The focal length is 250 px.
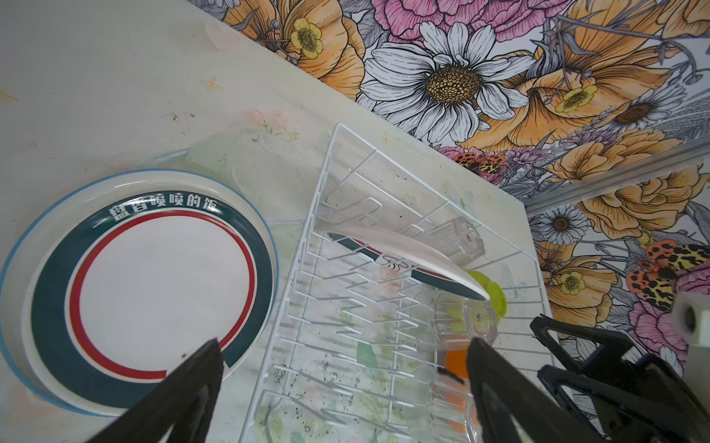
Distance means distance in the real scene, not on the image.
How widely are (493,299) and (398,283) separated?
0.16m

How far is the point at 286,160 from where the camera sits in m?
0.38

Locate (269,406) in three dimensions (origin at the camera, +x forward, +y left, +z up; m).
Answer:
(0.272, 0.083, -0.198)

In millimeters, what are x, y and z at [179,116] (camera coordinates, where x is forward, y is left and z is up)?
(320, 214, 116)

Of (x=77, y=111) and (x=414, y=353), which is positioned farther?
(x=414, y=353)

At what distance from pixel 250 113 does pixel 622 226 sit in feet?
3.07

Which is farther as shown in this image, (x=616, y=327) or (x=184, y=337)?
(x=616, y=327)

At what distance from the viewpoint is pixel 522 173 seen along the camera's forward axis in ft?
2.36

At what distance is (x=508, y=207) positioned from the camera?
745 millimetres

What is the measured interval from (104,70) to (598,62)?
75.2 cm

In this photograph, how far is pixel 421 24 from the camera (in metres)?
0.41

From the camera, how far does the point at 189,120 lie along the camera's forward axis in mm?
325

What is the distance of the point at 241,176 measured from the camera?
1.110 feet

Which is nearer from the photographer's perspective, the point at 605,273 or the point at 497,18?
the point at 497,18

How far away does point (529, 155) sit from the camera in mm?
653

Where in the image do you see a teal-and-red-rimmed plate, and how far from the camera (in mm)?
(161, 283), 241 mm

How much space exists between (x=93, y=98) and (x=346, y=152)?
0.34 metres

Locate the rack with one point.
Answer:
(326,215)

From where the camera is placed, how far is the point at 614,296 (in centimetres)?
63.8
